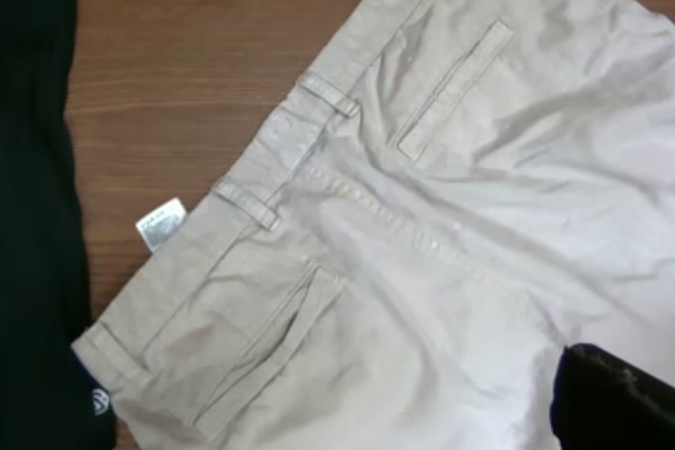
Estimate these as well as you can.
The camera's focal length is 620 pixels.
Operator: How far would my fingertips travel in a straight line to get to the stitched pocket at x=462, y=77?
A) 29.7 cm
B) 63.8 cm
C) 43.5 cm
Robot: C
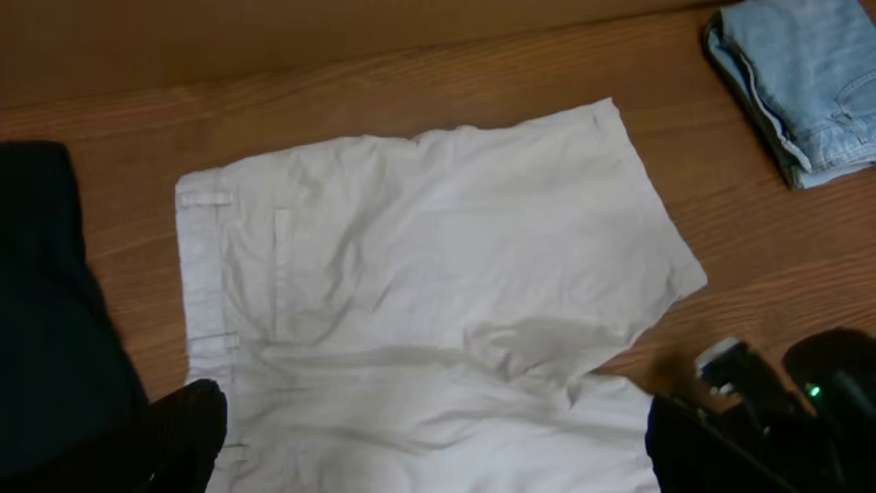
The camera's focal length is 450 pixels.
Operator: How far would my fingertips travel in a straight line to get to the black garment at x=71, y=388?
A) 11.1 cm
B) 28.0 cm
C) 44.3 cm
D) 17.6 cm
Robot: C
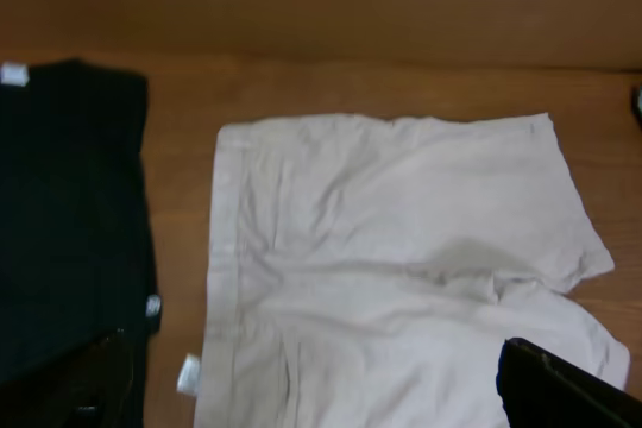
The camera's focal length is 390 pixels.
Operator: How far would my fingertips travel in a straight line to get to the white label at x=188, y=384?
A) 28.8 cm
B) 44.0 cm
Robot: B
